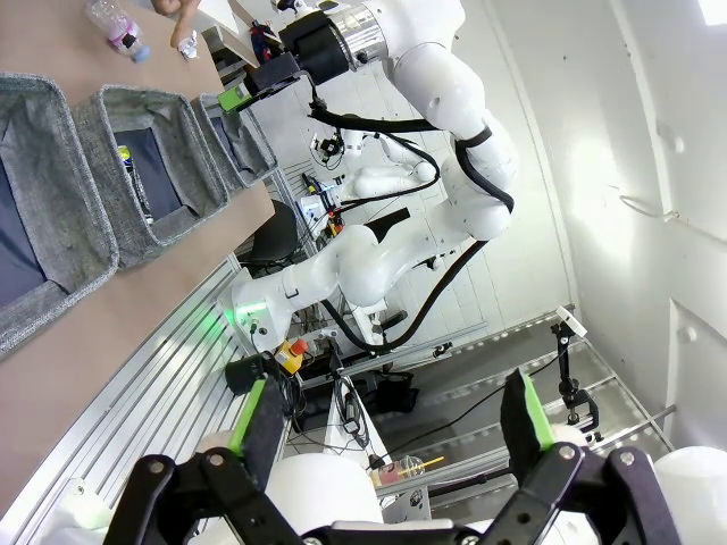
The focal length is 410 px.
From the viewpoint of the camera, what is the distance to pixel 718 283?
1579 mm

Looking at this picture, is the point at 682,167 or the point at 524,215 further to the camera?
the point at 524,215

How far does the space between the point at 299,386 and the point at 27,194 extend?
94.7 centimetres

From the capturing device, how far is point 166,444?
0.604m

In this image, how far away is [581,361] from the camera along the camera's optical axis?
3.558 meters

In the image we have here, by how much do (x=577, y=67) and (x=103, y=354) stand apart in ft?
9.463

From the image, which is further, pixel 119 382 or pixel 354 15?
pixel 119 382

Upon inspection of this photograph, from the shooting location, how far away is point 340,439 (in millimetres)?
1124

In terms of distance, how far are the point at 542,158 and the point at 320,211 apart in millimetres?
2381

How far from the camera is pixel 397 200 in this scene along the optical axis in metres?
3.385

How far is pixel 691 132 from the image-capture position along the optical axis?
56.74 inches

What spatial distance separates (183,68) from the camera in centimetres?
81.1

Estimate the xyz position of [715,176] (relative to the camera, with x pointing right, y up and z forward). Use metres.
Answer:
(1.634, 0.482, 1.384)

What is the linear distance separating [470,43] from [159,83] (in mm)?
3241

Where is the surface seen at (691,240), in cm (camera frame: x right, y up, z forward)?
(176.4, 21.3, 173.7)

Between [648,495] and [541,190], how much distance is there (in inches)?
156.53

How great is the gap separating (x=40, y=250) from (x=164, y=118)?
0.390 m

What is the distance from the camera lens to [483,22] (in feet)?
9.958

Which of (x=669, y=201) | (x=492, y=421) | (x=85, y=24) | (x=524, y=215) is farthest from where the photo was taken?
(x=524, y=215)

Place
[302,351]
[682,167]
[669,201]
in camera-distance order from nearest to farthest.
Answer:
[302,351], [682,167], [669,201]

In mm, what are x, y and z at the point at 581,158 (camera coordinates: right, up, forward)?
(1623, 916, 2740)

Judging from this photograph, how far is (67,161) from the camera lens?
1.057ft

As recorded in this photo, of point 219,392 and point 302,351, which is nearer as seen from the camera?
point 219,392
